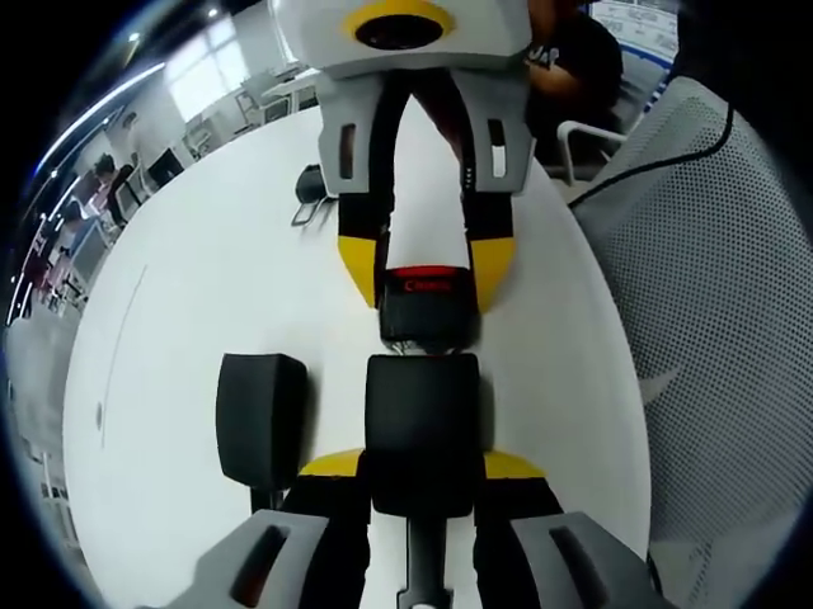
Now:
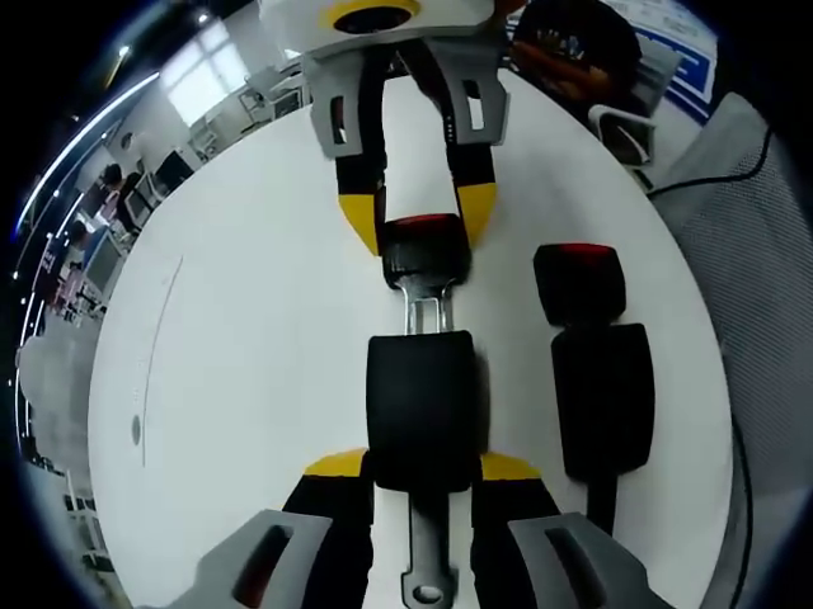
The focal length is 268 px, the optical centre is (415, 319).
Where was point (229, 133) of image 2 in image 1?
[223, 133]
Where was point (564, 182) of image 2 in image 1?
hidden
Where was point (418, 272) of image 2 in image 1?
moved
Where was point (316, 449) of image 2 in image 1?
[200, 432]
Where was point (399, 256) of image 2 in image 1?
moved
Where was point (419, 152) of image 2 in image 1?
hidden
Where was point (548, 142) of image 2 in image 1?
hidden
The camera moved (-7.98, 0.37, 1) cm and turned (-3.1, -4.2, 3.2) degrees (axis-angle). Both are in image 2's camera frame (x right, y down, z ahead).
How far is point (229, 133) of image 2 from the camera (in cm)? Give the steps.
In image 1: (223, 133)
Lens distortion: too large to triangulate
Depth by eye ≈ 214.8 cm
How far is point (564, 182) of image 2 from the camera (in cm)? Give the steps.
In image 1: hidden, so can't triangulate
Depth by eye ≈ 18.3 cm
